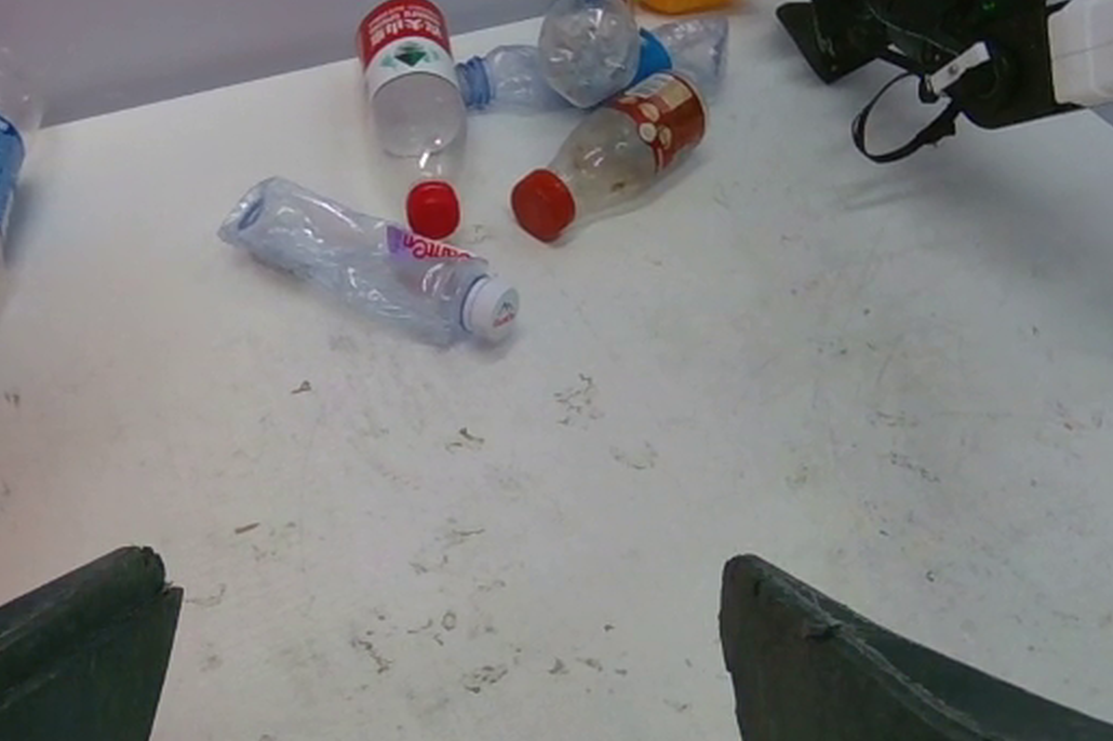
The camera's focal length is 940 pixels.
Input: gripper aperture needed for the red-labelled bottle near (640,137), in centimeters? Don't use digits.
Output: six centimetres
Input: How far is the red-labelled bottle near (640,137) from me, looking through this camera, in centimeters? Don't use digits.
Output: fifty-nine centimetres
